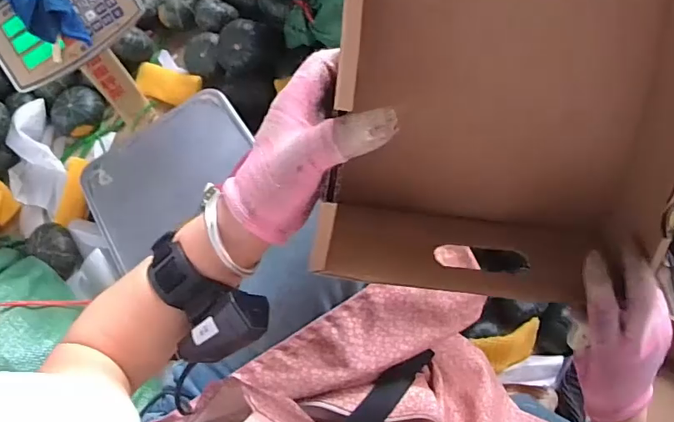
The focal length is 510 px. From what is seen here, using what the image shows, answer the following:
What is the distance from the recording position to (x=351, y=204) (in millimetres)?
384

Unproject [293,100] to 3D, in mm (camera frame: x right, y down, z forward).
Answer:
(-27, -69, 315)

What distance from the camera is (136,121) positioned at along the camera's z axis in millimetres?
888

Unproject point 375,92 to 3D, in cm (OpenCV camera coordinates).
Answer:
(2.8, -7.8, 34.2)

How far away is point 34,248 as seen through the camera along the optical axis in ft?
2.591

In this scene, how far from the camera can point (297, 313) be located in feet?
1.499

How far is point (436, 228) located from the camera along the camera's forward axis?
0.382 meters

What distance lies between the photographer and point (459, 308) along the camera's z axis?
1.648 feet

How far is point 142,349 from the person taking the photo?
13.36 inches

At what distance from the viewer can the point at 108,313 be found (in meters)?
0.338

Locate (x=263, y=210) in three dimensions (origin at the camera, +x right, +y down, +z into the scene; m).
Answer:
(-0.044, 0.000, 0.308)

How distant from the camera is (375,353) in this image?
0.472 metres
